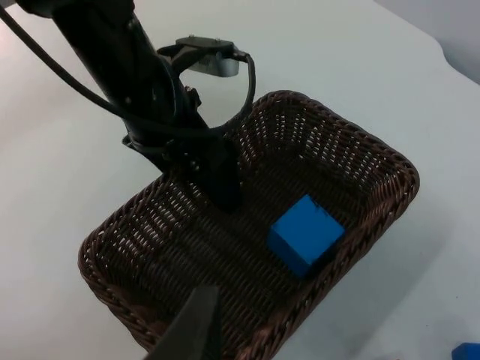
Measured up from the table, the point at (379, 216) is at 7.0 cm.
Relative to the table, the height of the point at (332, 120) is 6.6 cm.
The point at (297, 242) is 6.4 cm above the table.
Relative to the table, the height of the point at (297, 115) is 5.1 cm.
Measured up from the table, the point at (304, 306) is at 7.1 cm.
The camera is 43.6 cm above the table.
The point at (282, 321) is 7.2 cm above the table.
